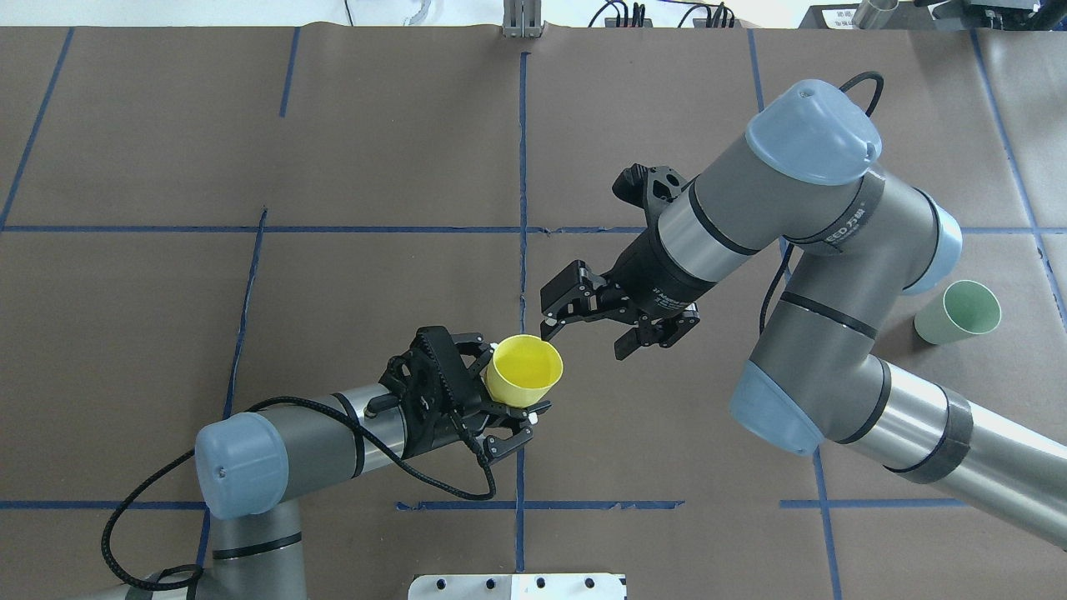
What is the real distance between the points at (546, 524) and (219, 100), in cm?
85.7
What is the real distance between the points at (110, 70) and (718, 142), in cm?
103.7
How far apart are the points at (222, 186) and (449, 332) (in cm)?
44.4
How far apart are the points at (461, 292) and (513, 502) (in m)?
0.303
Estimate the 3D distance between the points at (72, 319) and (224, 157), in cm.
32.2
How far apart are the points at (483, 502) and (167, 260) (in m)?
0.591
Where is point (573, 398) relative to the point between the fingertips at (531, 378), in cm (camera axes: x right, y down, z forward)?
5.6, 4.9, 15.4
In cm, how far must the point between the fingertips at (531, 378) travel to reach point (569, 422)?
17.2
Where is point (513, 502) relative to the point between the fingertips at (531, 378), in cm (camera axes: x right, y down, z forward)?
-2.5, 17.6, 10.5
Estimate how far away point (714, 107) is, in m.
0.980
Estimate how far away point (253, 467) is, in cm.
42.8
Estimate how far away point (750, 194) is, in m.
0.405
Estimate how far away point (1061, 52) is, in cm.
102.6
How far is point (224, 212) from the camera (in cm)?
90.1
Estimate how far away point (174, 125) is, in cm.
95.9
